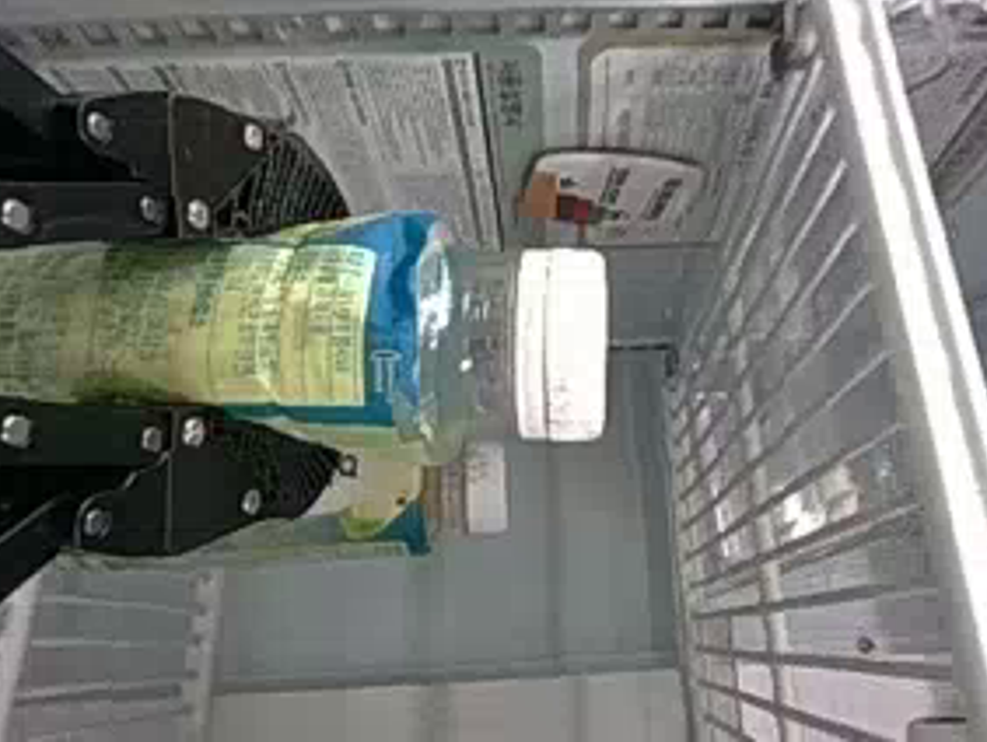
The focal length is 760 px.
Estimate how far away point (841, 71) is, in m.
0.18
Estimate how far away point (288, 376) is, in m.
0.14
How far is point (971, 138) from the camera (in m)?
0.30
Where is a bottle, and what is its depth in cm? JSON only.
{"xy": [397, 344], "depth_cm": 13.3}
